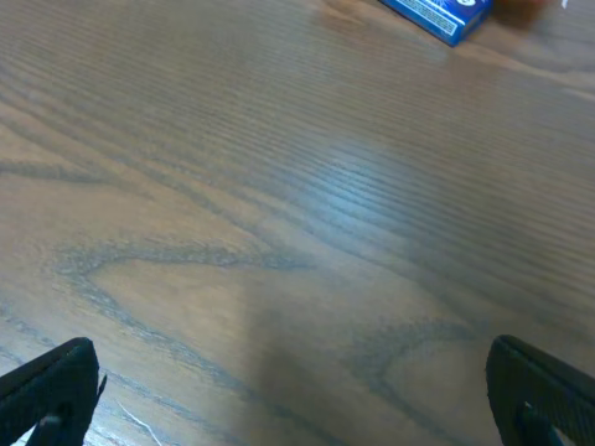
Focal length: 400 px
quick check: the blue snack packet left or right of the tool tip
right
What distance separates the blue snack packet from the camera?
25.6 cm
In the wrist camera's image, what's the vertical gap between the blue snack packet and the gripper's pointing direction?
8.4 cm up
